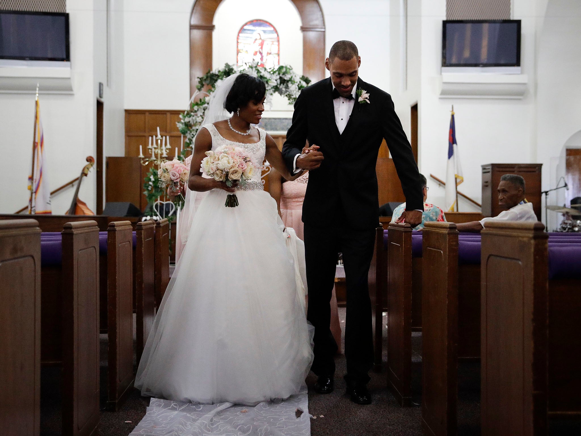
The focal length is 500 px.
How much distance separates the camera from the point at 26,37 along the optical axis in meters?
8.95

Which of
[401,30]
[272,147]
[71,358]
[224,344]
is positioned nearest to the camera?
[71,358]

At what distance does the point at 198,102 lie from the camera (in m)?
6.30

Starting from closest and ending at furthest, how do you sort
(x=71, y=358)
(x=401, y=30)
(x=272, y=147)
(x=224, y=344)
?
(x=71, y=358) < (x=224, y=344) < (x=272, y=147) < (x=401, y=30)

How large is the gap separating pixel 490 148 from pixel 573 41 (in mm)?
2393

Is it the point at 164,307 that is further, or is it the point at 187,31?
the point at 187,31

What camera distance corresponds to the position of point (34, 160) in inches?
332

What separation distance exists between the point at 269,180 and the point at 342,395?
1553mm

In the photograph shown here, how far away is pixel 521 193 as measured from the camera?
3.76 meters

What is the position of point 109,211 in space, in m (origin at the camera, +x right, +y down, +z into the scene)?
(-3.18, -0.11, 8.84)

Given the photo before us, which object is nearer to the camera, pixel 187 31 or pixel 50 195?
pixel 50 195

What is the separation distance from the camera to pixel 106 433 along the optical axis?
228cm

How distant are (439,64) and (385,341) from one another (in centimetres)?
675

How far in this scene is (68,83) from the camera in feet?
29.9

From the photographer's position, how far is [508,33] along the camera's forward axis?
9.22 meters

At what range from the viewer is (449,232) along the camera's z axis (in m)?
1.98

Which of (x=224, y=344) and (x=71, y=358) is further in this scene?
(x=224, y=344)

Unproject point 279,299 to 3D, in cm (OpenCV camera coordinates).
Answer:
(-6, 45, 279)

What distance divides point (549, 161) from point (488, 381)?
8867 mm

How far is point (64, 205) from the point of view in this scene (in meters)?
9.30

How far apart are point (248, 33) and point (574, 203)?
30.4 ft

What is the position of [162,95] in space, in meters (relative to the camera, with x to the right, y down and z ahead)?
(-3.00, -2.86, 11.80)

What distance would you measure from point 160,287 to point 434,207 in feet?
7.18
